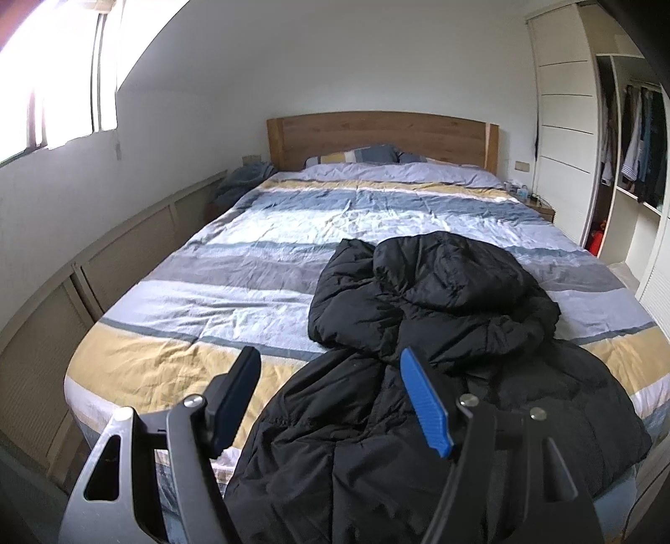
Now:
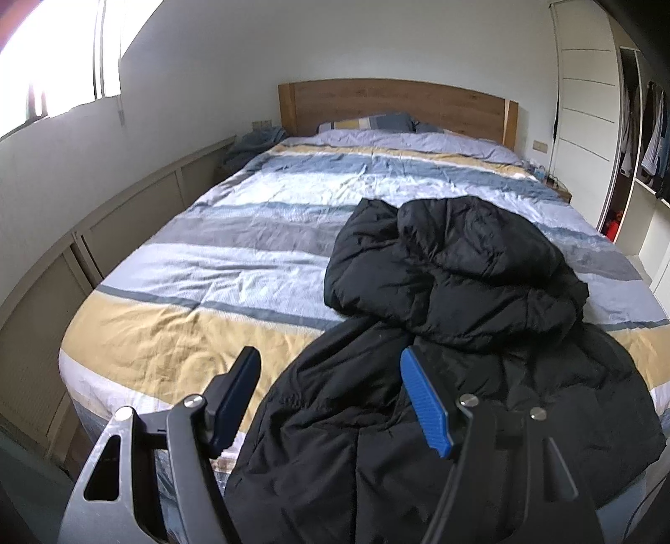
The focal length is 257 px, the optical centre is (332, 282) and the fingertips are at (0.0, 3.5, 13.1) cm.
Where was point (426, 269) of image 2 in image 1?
[397, 304]
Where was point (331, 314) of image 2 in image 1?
[315, 347]
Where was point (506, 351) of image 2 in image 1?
[468, 373]
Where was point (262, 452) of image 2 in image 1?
[256, 462]
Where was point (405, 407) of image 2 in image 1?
[375, 423]
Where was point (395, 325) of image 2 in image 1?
[368, 355]
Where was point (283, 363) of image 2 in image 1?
[273, 390]
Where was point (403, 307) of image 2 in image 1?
[374, 340]
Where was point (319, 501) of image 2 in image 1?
[302, 496]
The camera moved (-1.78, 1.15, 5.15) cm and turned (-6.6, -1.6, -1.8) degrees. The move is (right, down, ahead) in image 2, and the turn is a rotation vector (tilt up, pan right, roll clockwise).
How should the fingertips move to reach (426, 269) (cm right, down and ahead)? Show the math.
In image 1: (397, 304)
Lens distortion: too large to triangulate
Depth by eye ≈ 33.8 cm
Right of the camera ≈ 13.0 cm
Down from the camera ≈ -1.8 cm
From the fingertips = (right, down, depth) − fingertips = (13.0, -1.8, 33.8) − (0.0, 3.5, 13.1) = (13.0, -5.3, 20.7) cm
Between the fingers? no
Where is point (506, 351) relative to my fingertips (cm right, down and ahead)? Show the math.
In image 1: (468, 373)
Lens distortion: too large to triangulate
Depth by eye ≈ 23.7 cm
Right of the camera ≈ 19.8 cm
Down from the camera ≈ 7.9 cm
From the fingertips = (right, down, depth) − fingertips = (19.8, 7.9, 23.7) − (0.0, 3.5, 13.1) = (19.8, 4.4, 10.6) cm
Between the fingers? no
